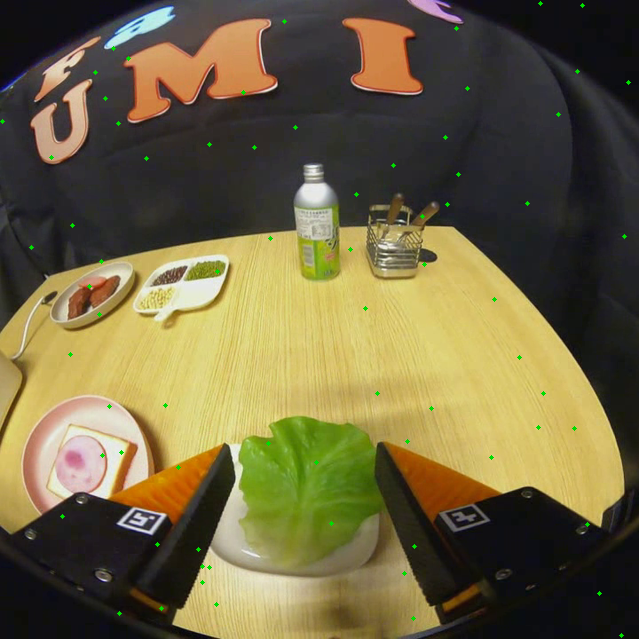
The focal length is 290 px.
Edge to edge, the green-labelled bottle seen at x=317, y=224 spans 2.4 inches.
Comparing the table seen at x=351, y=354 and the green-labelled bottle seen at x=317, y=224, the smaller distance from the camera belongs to the table.
